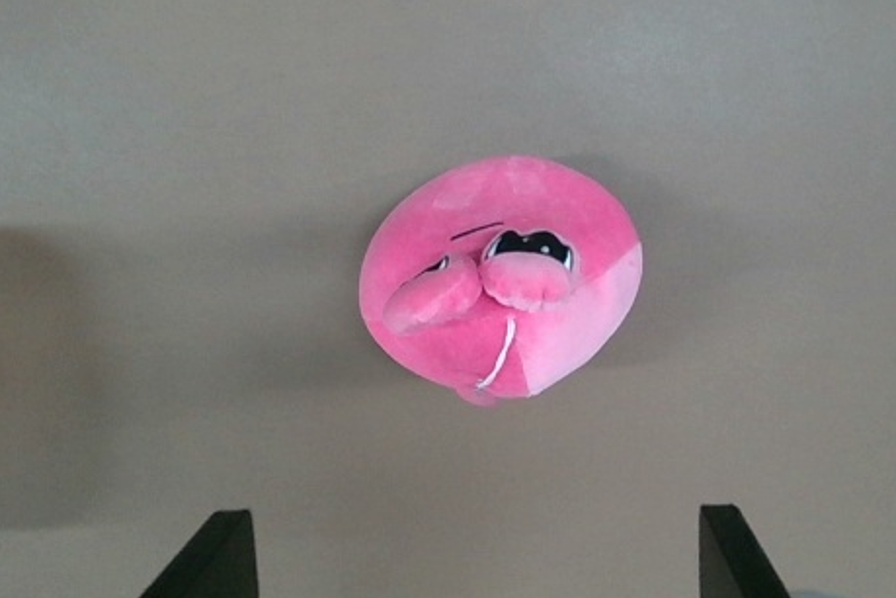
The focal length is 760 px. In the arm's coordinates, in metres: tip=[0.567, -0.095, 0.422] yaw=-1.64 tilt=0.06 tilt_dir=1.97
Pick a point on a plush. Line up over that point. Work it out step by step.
Plush: pixel (498, 280)
Where the gripper would land: (527, 292)
Error right in the image ~ -0.015 m
Error up in the image ~ 0.005 m
Image right, in the arm's axes = (cos(yaw), sin(yaw)) = (cos(-1.64), sin(-1.64)) = (-0.069, -0.998)
Image up, in the arm's axes = (-sin(yaw), cos(yaw)) = (0.998, -0.069)
Move = error right * image right + error up * image up = -0.015 * (-0.069, -0.998) + 0.005 * (0.998, -0.069) = (0.006, 0.015) m
Goal = tip + move = (0.567, -0.095) + (0.006, 0.015) = (0.573, -0.080) m
Distance to move = sqrt(0.006**2 + 0.015**2) = 0.016 m
Lined up to begin with (within 0.02 m)? 0.016 < 0.02, so yes
